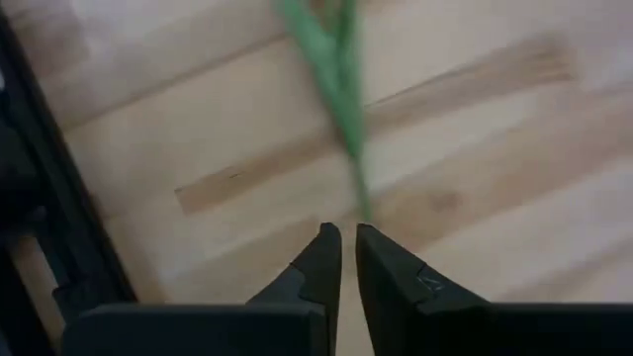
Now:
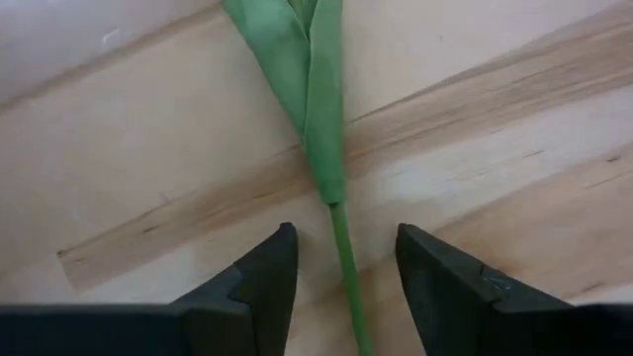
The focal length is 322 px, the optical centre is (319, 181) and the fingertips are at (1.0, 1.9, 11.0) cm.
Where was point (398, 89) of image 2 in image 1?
[394, 87]
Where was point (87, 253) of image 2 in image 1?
[194, 191]
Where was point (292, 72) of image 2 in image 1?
[332, 82]
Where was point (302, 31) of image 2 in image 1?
[336, 57]
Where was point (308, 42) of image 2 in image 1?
[340, 63]
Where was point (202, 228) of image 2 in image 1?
[268, 175]
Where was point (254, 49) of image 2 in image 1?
[313, 65]
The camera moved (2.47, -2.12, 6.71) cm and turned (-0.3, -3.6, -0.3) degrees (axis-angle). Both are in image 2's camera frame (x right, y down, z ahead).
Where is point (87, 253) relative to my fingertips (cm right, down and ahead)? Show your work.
In image 1: (194, 191)
Lens distortion: small
Corrected for the turn = (194, 191) rotated by (0.3, 3.6, 0.3) degrees = (217, 189)
Disparity in x = 217 - 87 = 130 px
Pixels from centre = 217 - 319 = -102 px
Depth = (focal length × move right - pixels from centre × move ahead) / disparity = (322 × 2.47 - (-102) × 6.71) / 130 = (795.34 - (-684.42)) / 130 = 1479.76 / 130 = 11.4 cm
Right of the camera = (x - centre x) × depth / focal length = (87 - 319) × 11.4 / 322 = -8.2 cm
Down from the camera = (y - centre y) × depth / focal length = (253 - 181) × 11.4 / 322 = 2.5 cm
Offset = (right, down, depth) - fingertips = (-8.2, 2.5, 11.4) - (1.0, 1.9, 11.0) = (-9.2, 0.6, 0.4) cm
Is that point where the fingertips would close? no
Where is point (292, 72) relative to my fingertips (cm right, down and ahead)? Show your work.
In image 1: (332, 82)
Lens distortion: small
Corrected for the turn = (332, 82) rotated by (0.3, 3.6, 0.3) degrees = (353, 80)
Disparity in x = 353 - 292 = 61 px
Pixels from centre = 353 - 319 = 34 px
Depth = (focal length × move right - pixels from centre × move ahead) / disparity = (322 × 2.47 - 34 × 6.71) / 61 = (795.34 - 228.14) / 61 = 567.2 / 61 = 9.3 cm
Right of the camera = (x - centre x) × depth / focal length = (292 - 319) × 9.3 / 322 = -0.8 cm
Down from the camera = (y - centre y) × depth / focal length = (72 - 181) × 9.3 / 322 = -3.1 cm
Offset = (right, down, depth) - fingertips = (-0.8, -3.1, 9.3) - (1.0, 1.9, 11.0) = (-1.8, -5.0, -1.7) cm
Is that point where the fingertips would close? no
